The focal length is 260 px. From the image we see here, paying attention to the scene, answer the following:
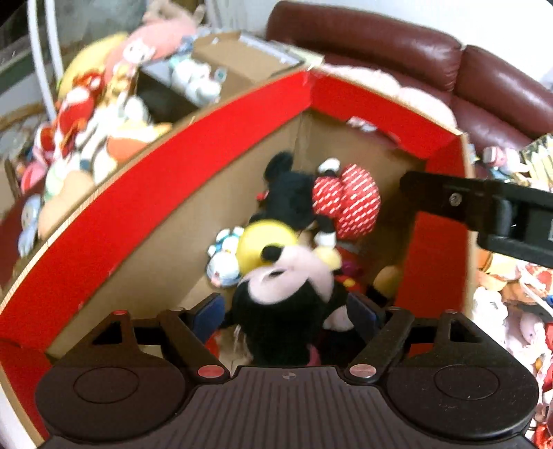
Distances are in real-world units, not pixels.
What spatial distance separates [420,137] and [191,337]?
1.276ft

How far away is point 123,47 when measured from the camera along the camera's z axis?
2.057ft

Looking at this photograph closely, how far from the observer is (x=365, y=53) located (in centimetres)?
87.8

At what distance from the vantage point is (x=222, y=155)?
0.902 feet

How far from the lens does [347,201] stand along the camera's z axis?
365 millimetres

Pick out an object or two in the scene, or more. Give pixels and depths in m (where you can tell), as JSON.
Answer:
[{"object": "yellow ball", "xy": [259, 241]}, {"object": "red polka-dot dress", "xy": [345, 203], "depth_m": 0.367}, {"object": "large cardboard box", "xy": [193, 172], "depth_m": 0.249}, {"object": "small blue-and-white plush", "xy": [223, 262], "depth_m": 0.344}]

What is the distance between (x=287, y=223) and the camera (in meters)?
0.401

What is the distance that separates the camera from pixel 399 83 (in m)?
0.845

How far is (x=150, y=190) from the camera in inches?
8.16

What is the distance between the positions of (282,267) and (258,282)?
0.029m

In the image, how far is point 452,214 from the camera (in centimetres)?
10.0

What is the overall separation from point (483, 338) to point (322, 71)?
15.65 inches

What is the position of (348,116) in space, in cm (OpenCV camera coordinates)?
(9.7, -18.8, 37.2)

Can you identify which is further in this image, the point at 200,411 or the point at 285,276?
the point at 285,276

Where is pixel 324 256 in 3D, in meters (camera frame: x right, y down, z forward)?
(0.050, 0.029, 0.341)

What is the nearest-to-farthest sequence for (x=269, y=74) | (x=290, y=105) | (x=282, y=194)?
(x=290, y=105) → (x=282, y=194) → (x=269, y=74)

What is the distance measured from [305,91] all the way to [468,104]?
92.6 cm

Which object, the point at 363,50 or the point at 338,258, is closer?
the point at 338,258
